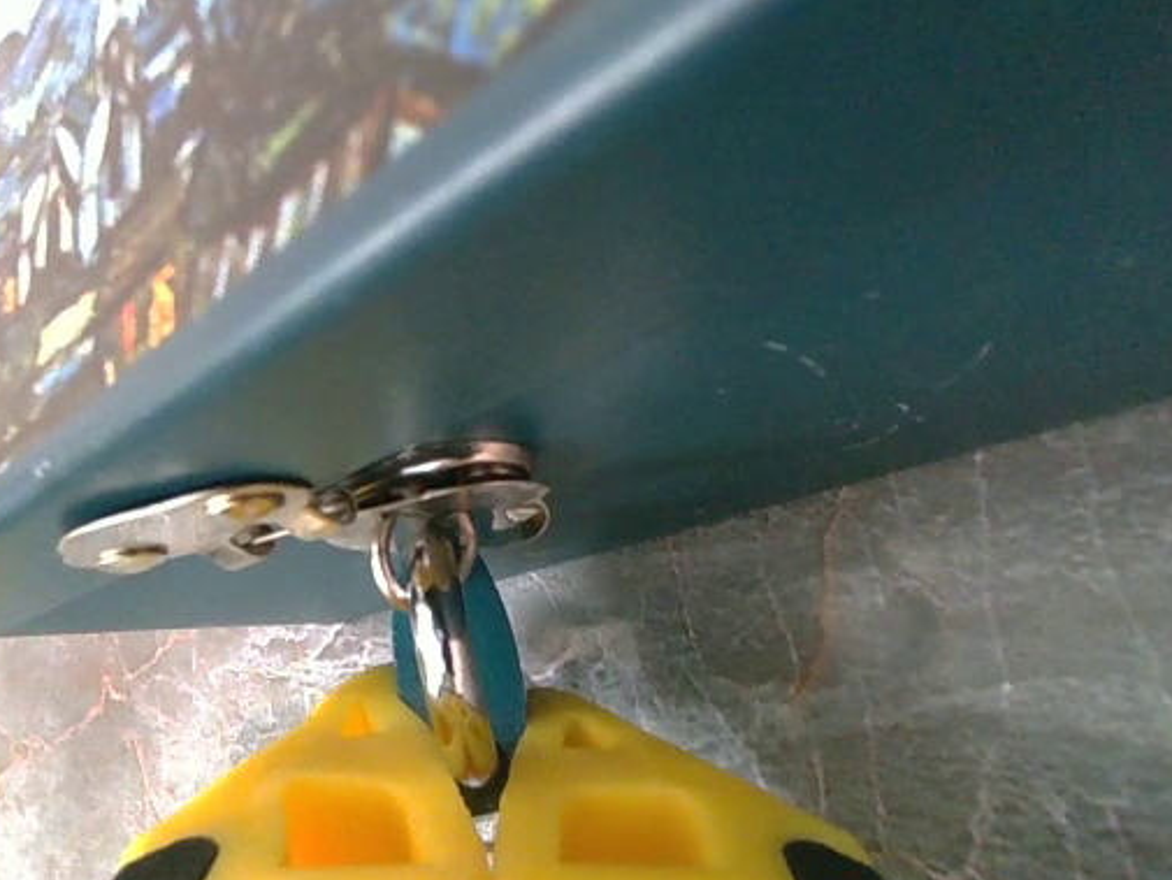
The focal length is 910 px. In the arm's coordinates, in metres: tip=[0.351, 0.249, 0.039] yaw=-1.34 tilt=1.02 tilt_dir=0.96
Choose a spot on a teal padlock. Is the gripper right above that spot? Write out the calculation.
Teal padlock: pixel (435, 660)
Going straight down, the gripper lands at: (639, 723)
Gap right in the picture ≈ 0.011 m, after correcting for the viewing angle (in raw pixels, the point is left of the landing spot)
Gap up in the picture ≈ 0.009 m
Picture right, in the arm's axes = (cos(yaw), sin(yaw)) = (cos(-1.34), sin(-1.34)) = (0.229, -0.973)
Picture up, in the arm's axes = (-sin(yaw), cos(yaw)) = (0.973, 0.229)
Move = gap right * picture right + gap up * picture up = 0.011 * (0.229, -0.973) + 0.009 * (0.973, 0.229) = (0.011, -0.009) m
Target = tip + move = (0.351, 0.249) + (0.011, -0.009) = (0.362, 0.240) m
Length of the move = sqrt(0.011^2 + (-0.009)^2) = 0.014 m
Lined up (within 0.02 m)? 0.014 < 0.02, so yes
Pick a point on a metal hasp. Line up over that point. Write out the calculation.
Metal hasp: pixel (291, 516)
Going straight down, the gripper lands at: (639, 723)
Gap right in the picture ≈ 0.010 m, after correcting for the viewing angle (in raw pixels, the point is left of the landing spot)
Gap up in the picture ≈ 0.020 m
Picture right, in the arm's axes = (cos(yaw), sin(yaw)) = (cos(-1.34), sin(-1.34)) = (0.229, -0.973)
Picture up, in the arm's axes = (-sin(yaw), cos(yaw)) = (0.973, 0.229)
Move = gap right * picture right + gap up * picture up = 0.010 * (0.229, -0.973) + 0.020 * (0.973, 0.229) = (0.022, -0.005) m
Target = tip + move = (0.351, 0.249) + (0.022, -0.005) = (0.373, 0.244) m
Length of the move = sqrt(0.022^2 + (-0.005)^2) = 0.023 m
Lined up before moving (within 0.02 m)? 0.023 >= 0.02, so no
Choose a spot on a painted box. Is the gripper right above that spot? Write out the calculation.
Painted box: pixel (794, 196)
Going straight down, the gripper lands at: (639, 723)
Gap right in the picture ≈ 0.053 m
Gap up in the picture ≈ 0.031 m
Picture right, in the arm's axes = (cos(yaw), sin(yaw)) = (cos(-1.34), sin(-1.34)) = (0.229, -0.973)
Picture up, in the arm's axes = (-sin(yaw), cos(yaw)) = (0.973, 0.229)
Move = gap right * picture right + gap up * picture up = 0.053 * (0.229, -0.973) + 0.031 * (0.973, 0.229) = (0.042, -0.044) m
Target = tip + move = (0.351, 0.249) + (0.042, -0.044) = (0.393, 0.205) m
Length of the move = sqrt(0.042^2 + (-0.044)^2) = 0.061 m
Lined up (within 0.02 m)? 0.061 >= 0.02, so no
